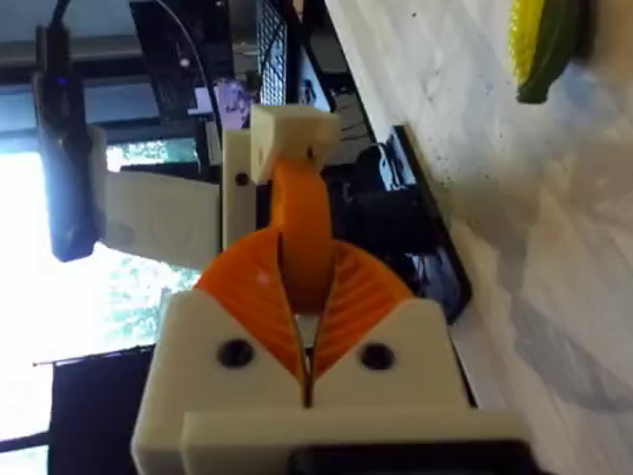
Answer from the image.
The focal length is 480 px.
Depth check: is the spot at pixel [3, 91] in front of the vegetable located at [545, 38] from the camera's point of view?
nope
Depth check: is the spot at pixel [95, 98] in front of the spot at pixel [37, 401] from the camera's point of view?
nope
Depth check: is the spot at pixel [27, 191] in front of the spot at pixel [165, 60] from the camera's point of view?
nope
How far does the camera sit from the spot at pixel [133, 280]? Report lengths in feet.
9.2 feet
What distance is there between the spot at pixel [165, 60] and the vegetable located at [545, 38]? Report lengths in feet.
7.5 feet
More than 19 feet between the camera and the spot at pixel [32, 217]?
nope
